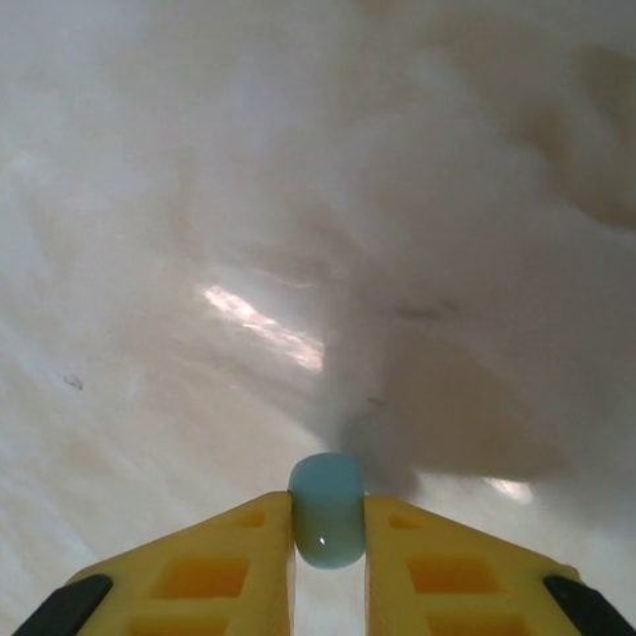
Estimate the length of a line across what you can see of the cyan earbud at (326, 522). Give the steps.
True size ≈ 2.0 cm
Opposite edges: (326, 452), (326, 569)
Apparent size = 569 - 452 = 117 px
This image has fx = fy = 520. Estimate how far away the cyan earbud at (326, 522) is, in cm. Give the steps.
Depth = focal length × true size / apparent size = 520 × 2.0 / 117 = 8.9 cm
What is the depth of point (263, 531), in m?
0.075
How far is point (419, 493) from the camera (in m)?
0.104
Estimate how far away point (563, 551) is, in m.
0.099
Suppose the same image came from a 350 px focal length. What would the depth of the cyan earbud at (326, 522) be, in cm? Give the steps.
Depth = focal length × true size / apparent size = 350 × 2.0 / 117 = 6.0 cm
